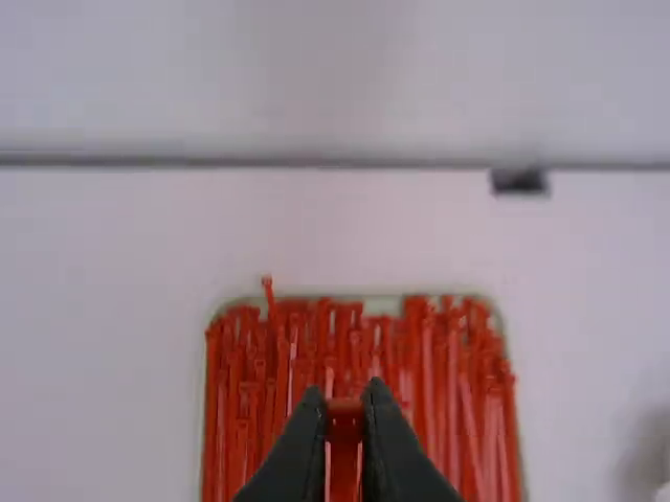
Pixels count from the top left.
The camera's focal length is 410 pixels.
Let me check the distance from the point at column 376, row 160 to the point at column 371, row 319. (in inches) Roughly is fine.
Roughly 7 in
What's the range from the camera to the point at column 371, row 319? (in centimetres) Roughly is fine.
Roughly 36 cm
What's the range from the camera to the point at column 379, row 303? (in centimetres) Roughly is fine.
Roughly 37 cm
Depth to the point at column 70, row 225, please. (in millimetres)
Roughly 373 mm
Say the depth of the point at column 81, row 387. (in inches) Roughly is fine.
Roughly 13 in
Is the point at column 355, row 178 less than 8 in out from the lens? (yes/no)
No
